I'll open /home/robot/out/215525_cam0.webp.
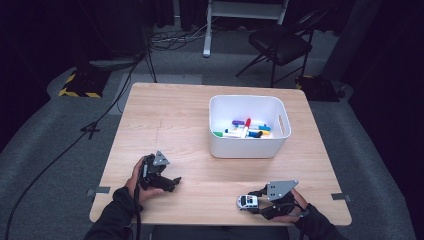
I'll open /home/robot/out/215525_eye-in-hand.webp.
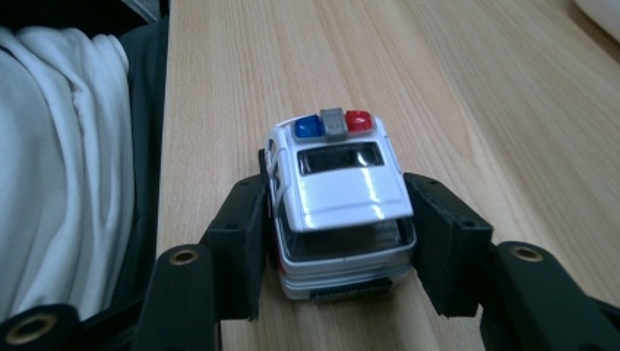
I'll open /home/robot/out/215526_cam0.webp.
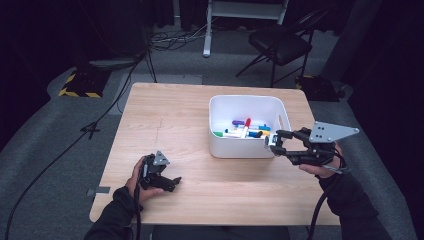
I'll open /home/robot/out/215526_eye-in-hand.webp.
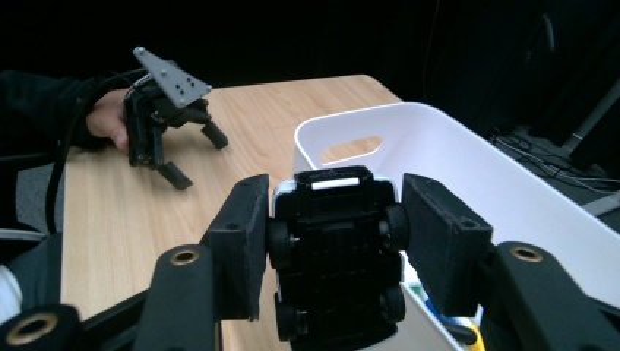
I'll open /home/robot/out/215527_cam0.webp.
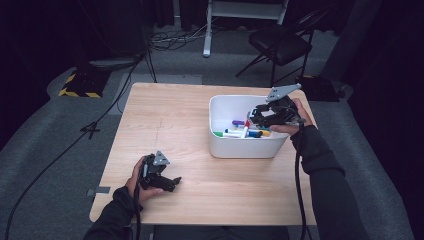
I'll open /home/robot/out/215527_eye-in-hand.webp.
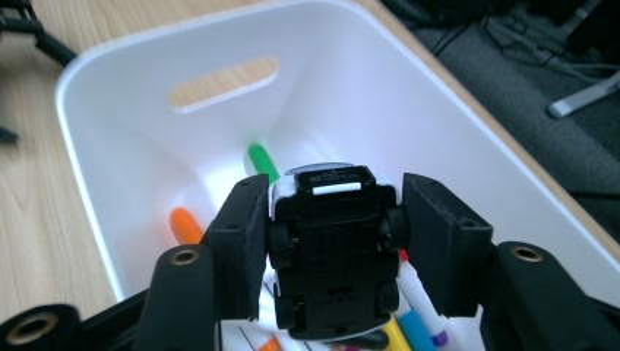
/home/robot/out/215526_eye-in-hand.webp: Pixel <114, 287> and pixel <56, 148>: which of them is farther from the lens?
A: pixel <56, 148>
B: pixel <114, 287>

A

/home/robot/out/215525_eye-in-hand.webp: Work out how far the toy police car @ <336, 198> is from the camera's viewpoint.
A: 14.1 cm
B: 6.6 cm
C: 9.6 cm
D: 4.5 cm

B

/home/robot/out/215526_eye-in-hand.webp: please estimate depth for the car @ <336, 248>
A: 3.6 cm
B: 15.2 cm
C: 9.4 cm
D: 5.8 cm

C

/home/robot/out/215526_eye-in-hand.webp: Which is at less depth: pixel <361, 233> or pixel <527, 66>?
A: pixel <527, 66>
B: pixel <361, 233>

B

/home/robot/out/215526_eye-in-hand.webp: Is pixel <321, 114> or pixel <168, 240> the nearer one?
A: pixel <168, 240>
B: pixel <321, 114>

A

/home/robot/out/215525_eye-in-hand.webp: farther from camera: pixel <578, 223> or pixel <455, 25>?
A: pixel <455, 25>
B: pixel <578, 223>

A

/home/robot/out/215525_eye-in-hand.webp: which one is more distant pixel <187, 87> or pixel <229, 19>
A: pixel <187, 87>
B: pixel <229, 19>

B

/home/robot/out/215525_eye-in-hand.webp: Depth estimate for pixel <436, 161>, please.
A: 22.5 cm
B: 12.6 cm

B

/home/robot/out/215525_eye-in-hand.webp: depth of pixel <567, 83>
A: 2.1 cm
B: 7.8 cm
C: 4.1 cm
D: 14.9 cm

D

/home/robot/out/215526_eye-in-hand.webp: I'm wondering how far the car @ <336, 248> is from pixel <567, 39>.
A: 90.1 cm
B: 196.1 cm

B

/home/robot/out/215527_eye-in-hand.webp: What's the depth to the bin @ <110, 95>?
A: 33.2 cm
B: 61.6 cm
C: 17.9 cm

C

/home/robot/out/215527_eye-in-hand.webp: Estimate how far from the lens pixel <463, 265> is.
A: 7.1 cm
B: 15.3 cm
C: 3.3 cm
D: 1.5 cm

A

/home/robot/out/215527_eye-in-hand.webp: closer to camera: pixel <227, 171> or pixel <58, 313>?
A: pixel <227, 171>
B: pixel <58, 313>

B

